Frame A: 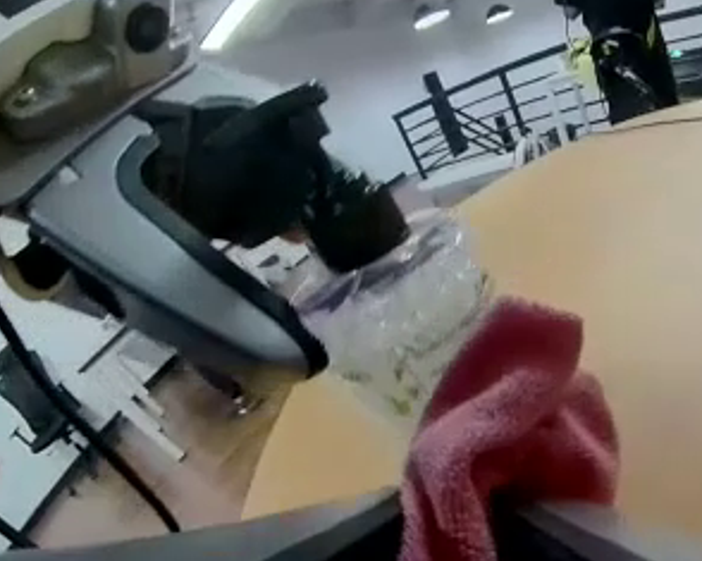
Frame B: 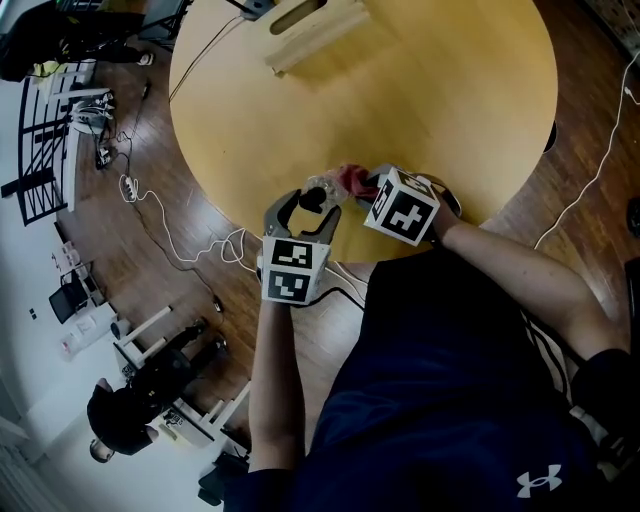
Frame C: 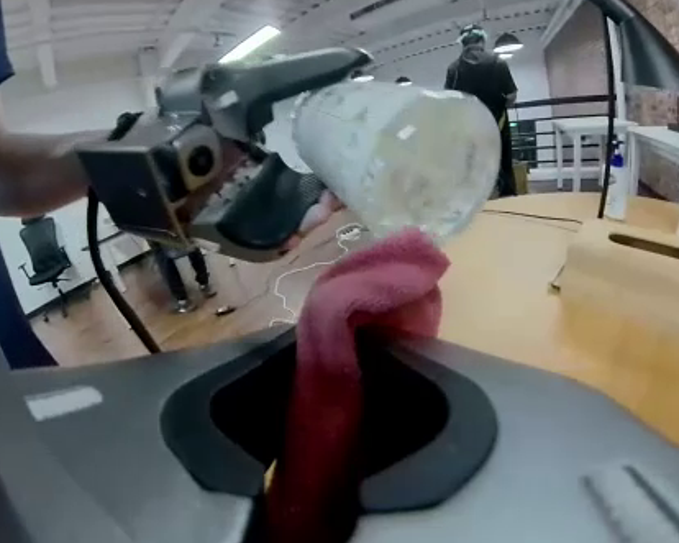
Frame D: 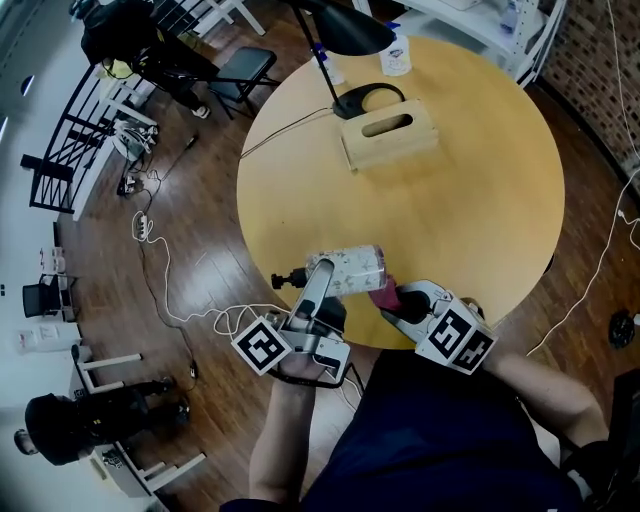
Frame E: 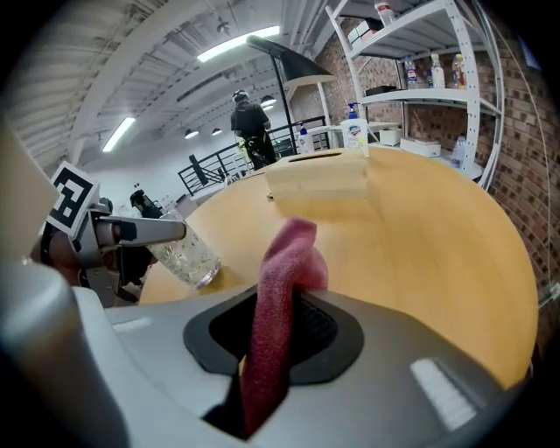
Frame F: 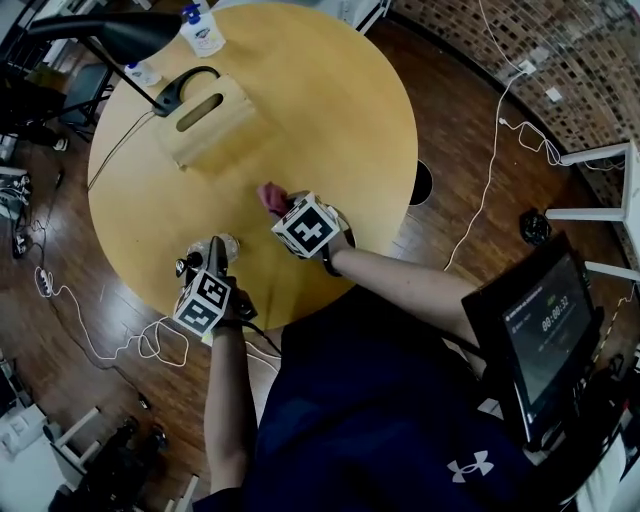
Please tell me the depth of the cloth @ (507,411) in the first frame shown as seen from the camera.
The cloth @ (507,411) in the first frame shown sits about 8.3 centimetres away.
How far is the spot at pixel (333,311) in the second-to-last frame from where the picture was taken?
About 6.2 centimetres from the camera.
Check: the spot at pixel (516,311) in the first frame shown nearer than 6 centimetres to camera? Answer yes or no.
no
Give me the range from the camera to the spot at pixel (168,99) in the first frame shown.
Roughly 12.9 centimetres from the viewpoint.
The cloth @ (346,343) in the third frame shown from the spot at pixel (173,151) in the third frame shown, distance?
About 12.1 centimetres, straight-line.
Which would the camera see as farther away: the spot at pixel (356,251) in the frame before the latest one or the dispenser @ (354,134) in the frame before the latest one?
The dispenser @ (354,134) in the frame before the latest one is deeper.
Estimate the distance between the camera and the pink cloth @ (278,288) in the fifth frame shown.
Around 8.3 centimetres.
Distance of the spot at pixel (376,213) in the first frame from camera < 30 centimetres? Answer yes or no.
yes
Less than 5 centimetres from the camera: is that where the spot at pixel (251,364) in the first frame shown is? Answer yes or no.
no
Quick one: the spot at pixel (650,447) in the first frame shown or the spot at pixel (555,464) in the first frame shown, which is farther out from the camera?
the spot at pixel (650,447) in the first frame shown
